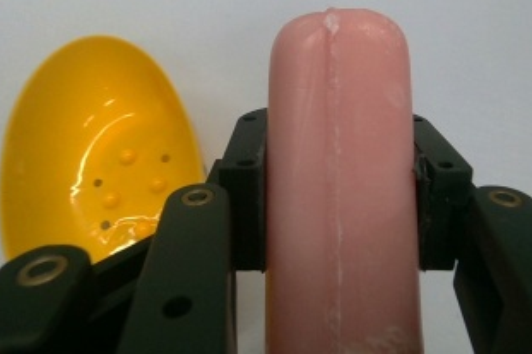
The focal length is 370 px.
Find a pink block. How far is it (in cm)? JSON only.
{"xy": [342, 272], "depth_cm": 7.5}
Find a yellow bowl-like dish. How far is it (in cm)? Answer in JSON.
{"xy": [101, 154], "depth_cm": 16.9}
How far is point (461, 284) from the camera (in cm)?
8.1
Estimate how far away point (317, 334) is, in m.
0.074
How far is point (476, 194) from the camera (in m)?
0.077
